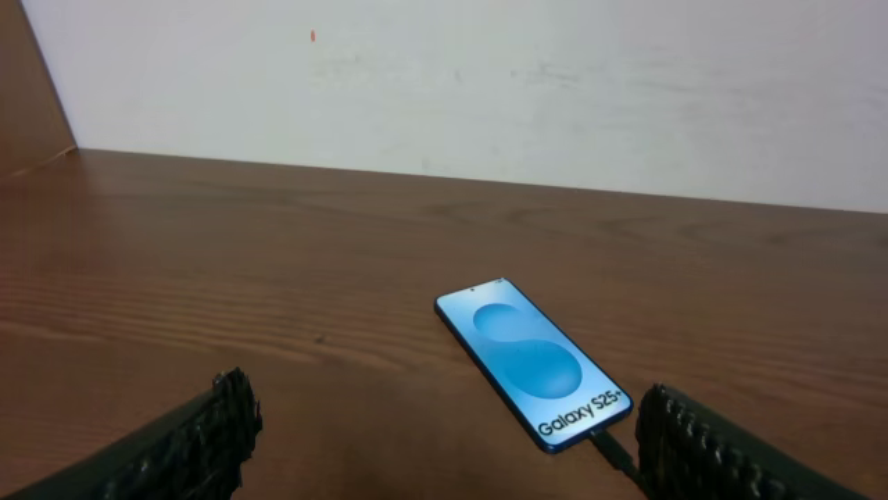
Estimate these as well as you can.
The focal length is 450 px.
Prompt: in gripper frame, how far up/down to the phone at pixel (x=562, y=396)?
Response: down 5.8 in

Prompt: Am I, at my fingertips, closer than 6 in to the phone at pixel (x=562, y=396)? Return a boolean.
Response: false

